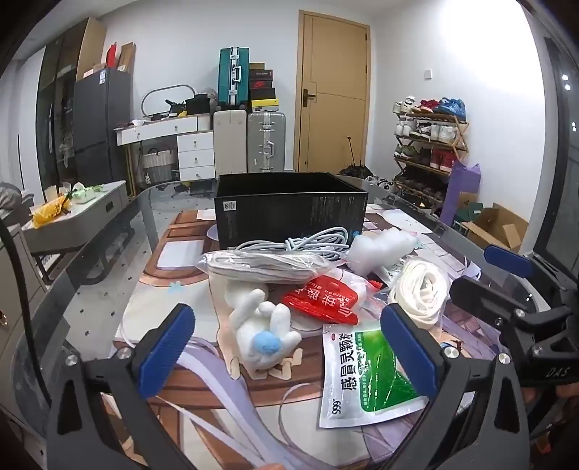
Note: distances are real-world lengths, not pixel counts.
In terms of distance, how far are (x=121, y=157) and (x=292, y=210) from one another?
2379 millimetres

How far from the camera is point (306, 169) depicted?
101.23 inches

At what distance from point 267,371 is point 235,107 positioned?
2.088 metres

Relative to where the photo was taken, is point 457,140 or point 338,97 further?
point 338,97

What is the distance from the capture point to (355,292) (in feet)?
0.571

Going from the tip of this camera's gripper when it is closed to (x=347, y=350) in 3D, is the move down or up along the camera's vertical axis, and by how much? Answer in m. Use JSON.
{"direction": "down", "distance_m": 0.042}

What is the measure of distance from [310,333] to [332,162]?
268.1 cm

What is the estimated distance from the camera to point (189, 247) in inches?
10.45

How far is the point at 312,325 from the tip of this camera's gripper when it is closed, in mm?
55

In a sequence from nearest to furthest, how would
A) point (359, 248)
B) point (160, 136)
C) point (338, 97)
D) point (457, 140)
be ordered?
point (359, 248), point (457, 140), point (160, 136), point (338, 97)

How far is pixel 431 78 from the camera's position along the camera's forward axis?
128.6 cm

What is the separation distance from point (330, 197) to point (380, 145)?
2.619 m

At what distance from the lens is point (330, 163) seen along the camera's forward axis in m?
2.586

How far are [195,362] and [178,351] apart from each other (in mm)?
63

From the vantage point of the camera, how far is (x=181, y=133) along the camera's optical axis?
65.97 inches

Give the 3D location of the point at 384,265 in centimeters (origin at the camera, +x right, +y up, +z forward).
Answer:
(10.2, -2.6, 21.9)

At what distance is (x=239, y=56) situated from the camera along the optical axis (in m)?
1.445

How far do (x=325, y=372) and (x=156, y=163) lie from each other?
2256mm

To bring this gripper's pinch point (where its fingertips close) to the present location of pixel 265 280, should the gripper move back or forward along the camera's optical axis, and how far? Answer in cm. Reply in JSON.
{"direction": "forward", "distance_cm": 3.7}

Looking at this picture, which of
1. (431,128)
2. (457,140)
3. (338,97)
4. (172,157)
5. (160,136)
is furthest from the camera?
(338,97)

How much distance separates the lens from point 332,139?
2.442m

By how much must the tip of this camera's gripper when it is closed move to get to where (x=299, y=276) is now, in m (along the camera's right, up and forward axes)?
(0.008, 0.008, 0.036)

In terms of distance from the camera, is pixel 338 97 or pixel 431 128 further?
pixel 338 97

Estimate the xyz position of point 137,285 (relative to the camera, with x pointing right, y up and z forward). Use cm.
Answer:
(-15.9, -4.8, 19.2)

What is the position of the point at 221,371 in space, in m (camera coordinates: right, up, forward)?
(-0.045, -0.088, 0.127)

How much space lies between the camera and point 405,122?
1505mm

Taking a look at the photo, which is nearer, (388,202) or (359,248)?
(359,248)
